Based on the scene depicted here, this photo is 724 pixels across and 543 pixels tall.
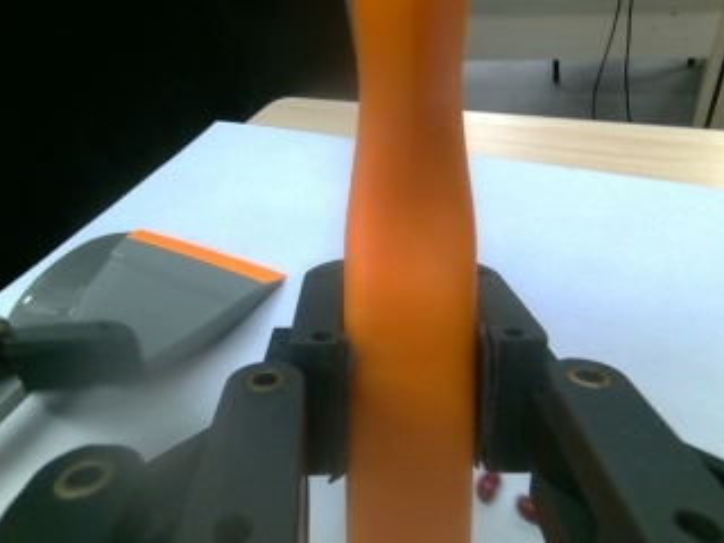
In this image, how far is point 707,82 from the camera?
122.6 cm

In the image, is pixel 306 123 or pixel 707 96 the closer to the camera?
pixel 306 123

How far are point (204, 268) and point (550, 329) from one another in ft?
0.80

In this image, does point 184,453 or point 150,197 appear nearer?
point 184,453

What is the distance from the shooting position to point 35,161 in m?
0.76

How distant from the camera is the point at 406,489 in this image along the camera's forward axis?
0.265ft

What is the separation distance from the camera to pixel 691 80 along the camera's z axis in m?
1.50

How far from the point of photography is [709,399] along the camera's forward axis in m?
0.23

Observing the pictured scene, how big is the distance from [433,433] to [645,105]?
167.3 centimetres

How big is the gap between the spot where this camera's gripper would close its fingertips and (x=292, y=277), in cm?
24.4

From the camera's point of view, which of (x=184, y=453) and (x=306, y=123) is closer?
(x=184, y=453)

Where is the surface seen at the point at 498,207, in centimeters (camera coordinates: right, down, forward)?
(9.7, -4.6, 35.1)

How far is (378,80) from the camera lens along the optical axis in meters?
0.08

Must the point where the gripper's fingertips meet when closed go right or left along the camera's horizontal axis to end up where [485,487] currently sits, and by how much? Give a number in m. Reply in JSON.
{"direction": "right", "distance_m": 0.048}

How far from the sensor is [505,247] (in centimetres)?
32.3

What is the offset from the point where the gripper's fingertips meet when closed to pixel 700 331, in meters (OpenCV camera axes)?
(0.165, 0.024, 0.139)

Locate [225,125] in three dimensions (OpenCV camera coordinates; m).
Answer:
(-0.154, -0.165, 0.550)

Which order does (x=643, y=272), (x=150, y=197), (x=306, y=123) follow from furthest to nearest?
(x=306, y=123) > (x=150, y=197) > (x=643, y=272)

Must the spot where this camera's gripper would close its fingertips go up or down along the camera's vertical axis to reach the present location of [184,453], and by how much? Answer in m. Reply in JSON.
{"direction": "down", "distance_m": 0.019}

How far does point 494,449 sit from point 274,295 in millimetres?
273

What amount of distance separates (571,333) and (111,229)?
39.6cm

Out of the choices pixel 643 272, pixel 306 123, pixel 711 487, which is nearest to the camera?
pixel 711 487

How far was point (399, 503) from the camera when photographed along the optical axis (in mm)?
81

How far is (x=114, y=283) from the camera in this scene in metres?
0.38

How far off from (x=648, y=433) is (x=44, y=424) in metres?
0.35

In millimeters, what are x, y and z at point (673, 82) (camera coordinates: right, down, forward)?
(953, -579, 1512)
